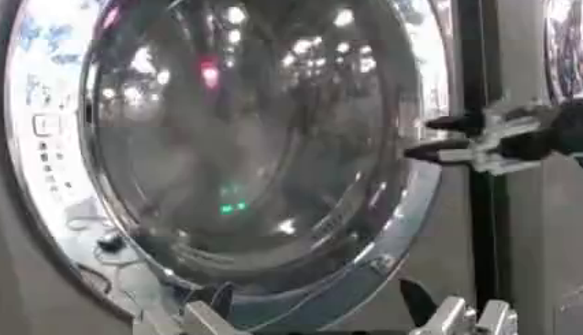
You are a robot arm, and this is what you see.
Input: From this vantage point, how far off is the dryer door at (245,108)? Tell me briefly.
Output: Estimated at 57.8 centimetres.
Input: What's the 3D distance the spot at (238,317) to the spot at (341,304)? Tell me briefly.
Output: 14.9 centimetres or so.
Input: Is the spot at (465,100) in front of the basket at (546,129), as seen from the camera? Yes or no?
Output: I can't tell, because I don't see any basket.
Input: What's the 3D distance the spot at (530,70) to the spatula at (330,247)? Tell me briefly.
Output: I can't answer that: there isn't a spatula in the photo.
